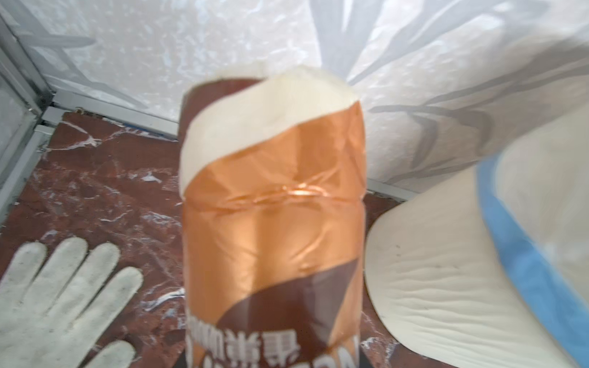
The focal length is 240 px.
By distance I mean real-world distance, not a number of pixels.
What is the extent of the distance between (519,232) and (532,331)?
0.070m

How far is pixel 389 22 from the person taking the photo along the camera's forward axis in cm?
24.4

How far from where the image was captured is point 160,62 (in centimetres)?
28.7

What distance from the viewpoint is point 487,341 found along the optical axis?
0.236 meters

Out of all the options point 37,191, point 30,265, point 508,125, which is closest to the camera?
point 30,265

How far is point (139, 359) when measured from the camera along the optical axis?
0.245 m

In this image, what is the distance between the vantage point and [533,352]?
20.4 centimetres

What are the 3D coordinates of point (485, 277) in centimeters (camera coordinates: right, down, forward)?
(16.4, 7.6, 22.4)

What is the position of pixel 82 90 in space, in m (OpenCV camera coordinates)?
(-0.307, -0.126, 0.328)

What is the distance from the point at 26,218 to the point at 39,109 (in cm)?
15.7

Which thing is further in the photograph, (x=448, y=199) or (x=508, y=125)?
(x=508, y=125)

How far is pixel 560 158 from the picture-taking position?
0.642ft

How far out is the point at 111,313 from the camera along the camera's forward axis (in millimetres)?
245

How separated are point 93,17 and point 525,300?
0.454 metres

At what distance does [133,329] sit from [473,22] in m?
0.449

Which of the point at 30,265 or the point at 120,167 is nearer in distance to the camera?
the point at 30,265

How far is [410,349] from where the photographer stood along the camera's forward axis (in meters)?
0.365
